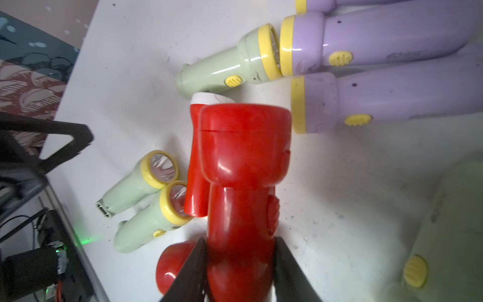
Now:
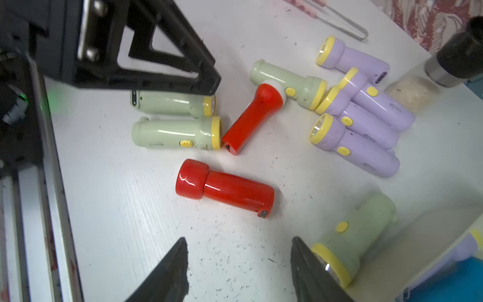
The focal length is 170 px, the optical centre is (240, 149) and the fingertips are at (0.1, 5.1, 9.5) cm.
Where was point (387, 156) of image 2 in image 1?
[462, 64]
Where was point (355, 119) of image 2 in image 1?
[353, 44]
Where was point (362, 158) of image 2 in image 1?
[402, 109]
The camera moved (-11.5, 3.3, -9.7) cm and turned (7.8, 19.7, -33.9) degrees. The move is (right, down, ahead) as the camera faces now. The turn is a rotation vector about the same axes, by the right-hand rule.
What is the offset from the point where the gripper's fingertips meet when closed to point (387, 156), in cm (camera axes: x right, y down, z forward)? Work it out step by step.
Match in image 1: (462, 64)
Lens distortion: small, but non-square pixels can throw off triangulation
Depth by eye ≈ 23.6 cm
Right of the camera ≈ 20.6 cm
Down from the camera ≈ 0.9 cm
Offset = (right, down, depth) − fingertips = (20.6, 0.9, 23.6) − (0.1, 5.1, 9.5) = (20.5, -4.2, 14.1) cm
Between the fingers? no
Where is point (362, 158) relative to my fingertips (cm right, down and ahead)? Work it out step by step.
Match in image 1: (402, 109)
Lens distortion: small
Without the rotation = (402, 109) rotated by (-7.8, -19.7, 33.9) degrees = (309, 200)
Shift in x = 309 − 362 = -53 px
Pixels from centre = 309 − 240 = 69 px
Depth = (focal length × move right − pixels from centre × move ahead) ÷ shift = (170 × (-11.5) − 69 × (-9.7)) ÷ (-53) = (-1955 − (-669.3)) ÷ (-53) = -1285.7 ÷ (-53) = 24.3 cm
Right of the camera ≈ 17.6 cm
Down from the camera ≈ 1.2 cm
Offset = (right, down, depth) − fingertips = (17.6, 1.2, 24.3) − (0.1, 5.1, 9.5) = (17.5, -3.9, 14.8) cm
Between the fingers? no
